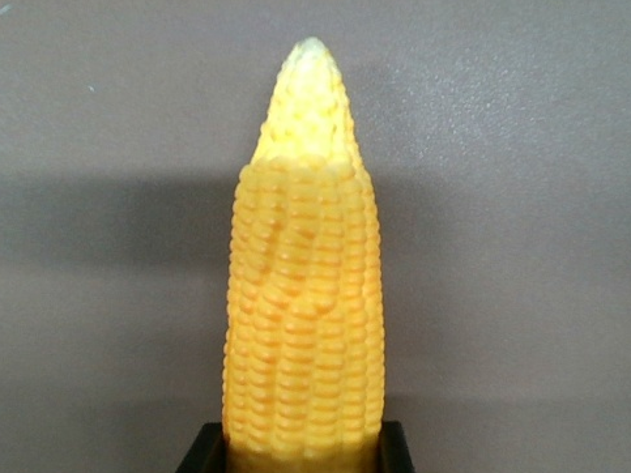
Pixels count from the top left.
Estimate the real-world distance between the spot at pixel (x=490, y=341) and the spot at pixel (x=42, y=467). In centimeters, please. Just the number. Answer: 16.0
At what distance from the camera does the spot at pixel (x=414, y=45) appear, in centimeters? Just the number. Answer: 14.8
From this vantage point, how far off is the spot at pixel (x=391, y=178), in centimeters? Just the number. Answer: 15.4
